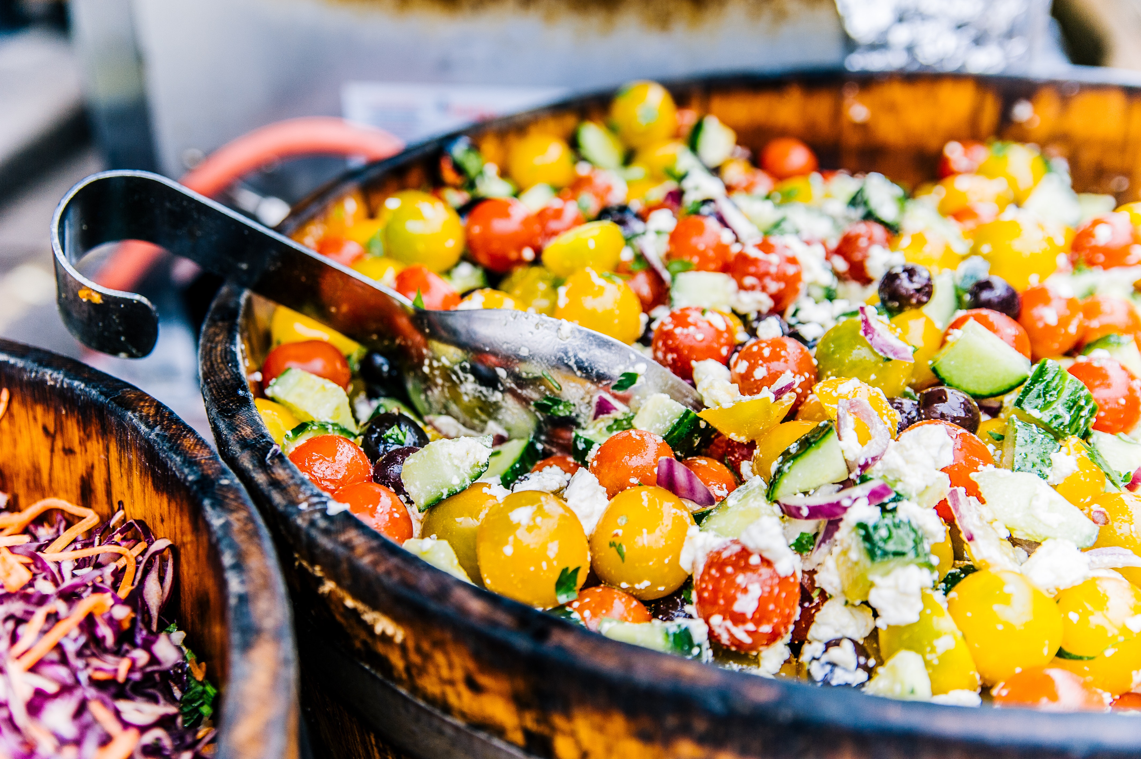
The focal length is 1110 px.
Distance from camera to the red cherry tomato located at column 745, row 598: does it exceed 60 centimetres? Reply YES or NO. NO
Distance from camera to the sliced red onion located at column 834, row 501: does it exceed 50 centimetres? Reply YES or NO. NO
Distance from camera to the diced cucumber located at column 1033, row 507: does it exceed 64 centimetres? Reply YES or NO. NO
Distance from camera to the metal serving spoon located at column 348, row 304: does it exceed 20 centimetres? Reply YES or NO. YES
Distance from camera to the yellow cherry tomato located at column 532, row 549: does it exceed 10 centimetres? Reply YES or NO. YES
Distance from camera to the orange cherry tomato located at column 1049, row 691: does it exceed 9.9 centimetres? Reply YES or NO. YES
